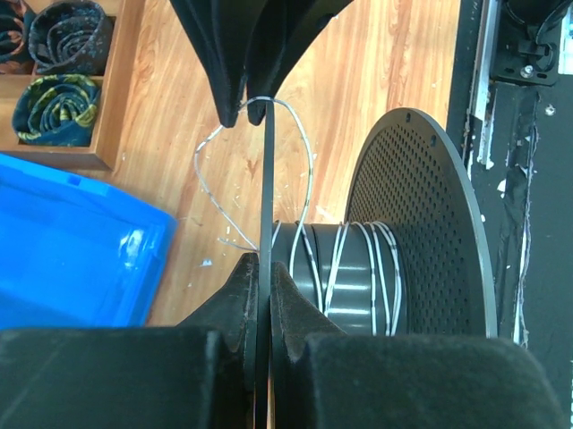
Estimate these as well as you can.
depth at the surface at (538, 395): 0.032m
distance the surface at (327, 191) to the surface at (302, 208): 0.033m
3D dist the surface at (176, 167) to the surface at (426, 327): 0.351m
